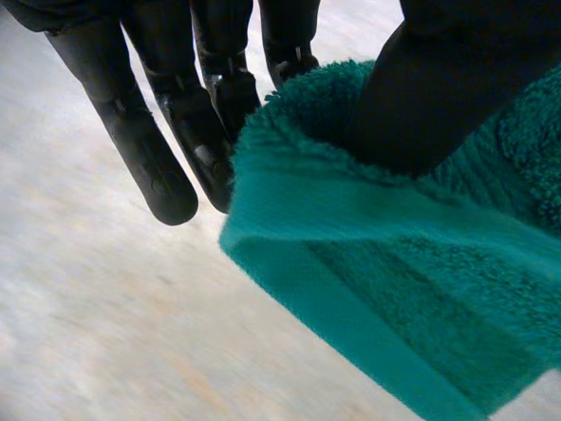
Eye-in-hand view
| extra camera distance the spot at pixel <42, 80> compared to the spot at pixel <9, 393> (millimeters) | 335 |
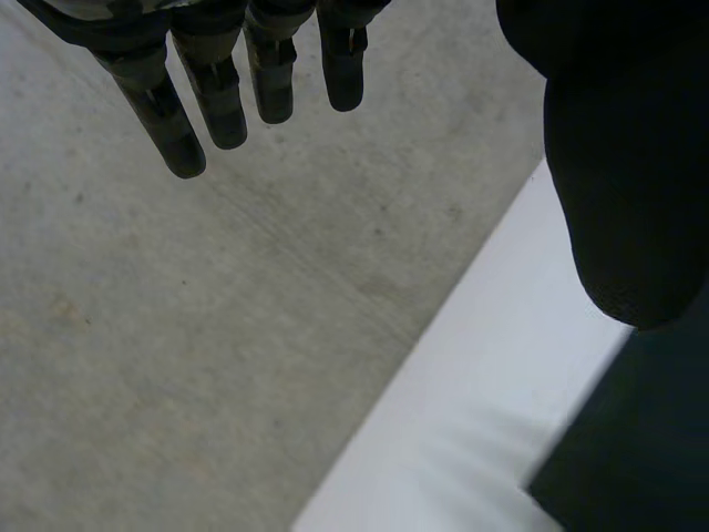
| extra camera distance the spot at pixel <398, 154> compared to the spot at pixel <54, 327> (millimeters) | 160 |
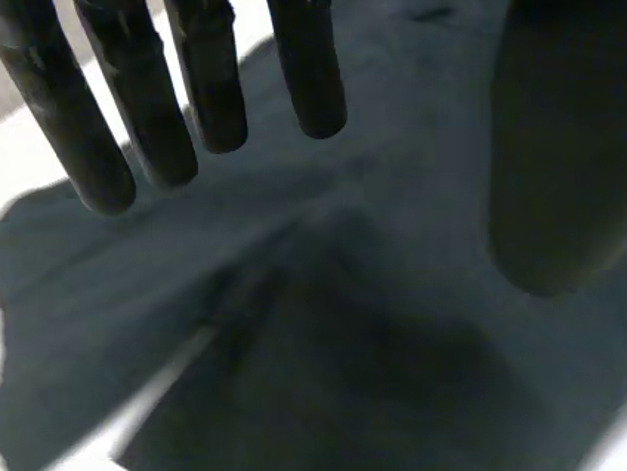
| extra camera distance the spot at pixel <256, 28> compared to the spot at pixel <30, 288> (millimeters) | 234 |
